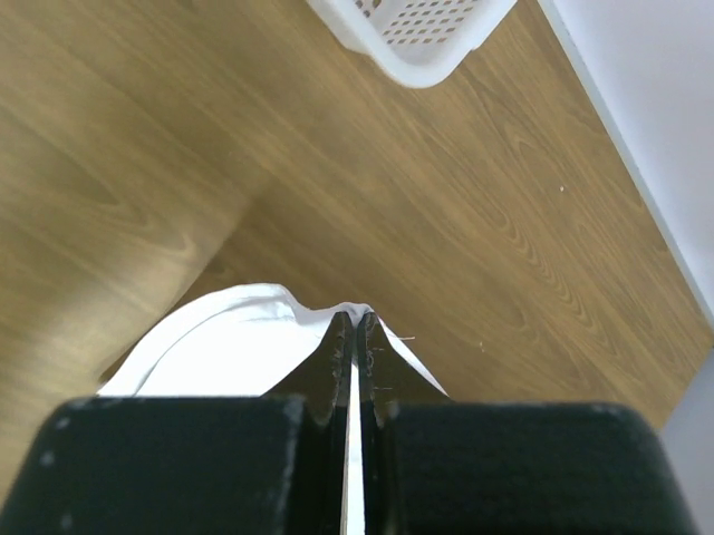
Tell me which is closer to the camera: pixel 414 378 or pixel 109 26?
pixel 414 378

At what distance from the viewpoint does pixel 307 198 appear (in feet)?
1.244

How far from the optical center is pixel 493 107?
0.448 metres

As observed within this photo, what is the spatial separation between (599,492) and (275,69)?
36.7 cm

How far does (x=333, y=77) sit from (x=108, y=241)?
220mm

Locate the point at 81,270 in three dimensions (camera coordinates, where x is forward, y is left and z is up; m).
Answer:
(0.315, 0.202, -0.004)

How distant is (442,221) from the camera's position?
449mm

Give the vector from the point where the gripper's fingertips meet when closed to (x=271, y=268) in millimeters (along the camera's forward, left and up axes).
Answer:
(229, 75, 15)

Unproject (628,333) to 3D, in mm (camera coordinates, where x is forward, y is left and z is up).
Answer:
(654, -409, -106)

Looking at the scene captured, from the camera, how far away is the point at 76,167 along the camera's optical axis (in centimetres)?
30.0

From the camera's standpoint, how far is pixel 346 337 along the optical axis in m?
0.117

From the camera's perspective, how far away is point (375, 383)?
85 mm

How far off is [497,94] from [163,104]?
0.318 m

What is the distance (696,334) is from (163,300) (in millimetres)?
858

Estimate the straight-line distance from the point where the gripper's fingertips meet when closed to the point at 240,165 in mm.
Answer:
240

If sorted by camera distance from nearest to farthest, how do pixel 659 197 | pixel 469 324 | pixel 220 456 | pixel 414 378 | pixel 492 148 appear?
pixel 220 456 → pixel 414 378 → pixel 492 148 → pixel 469 324 → pixel 659 197

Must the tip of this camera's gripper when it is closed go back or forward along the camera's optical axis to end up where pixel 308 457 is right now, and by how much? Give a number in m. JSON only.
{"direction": "back", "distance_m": 0.106}

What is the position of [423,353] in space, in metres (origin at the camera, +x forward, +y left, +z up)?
(0.477, -0.070, -0.098)

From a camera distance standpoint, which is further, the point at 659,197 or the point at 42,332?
the point at 659,197

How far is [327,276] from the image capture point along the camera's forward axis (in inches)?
15.93

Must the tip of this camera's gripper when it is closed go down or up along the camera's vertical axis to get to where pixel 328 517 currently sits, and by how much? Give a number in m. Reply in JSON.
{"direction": "down", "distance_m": 0.020}

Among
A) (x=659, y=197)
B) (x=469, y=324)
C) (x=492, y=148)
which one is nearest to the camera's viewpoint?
(x=492, y=148)

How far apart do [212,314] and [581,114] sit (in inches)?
18.25

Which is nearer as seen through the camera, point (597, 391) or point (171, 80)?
point (171, 80)

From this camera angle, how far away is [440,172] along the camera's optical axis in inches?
17.12

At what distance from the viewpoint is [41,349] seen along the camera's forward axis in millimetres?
314
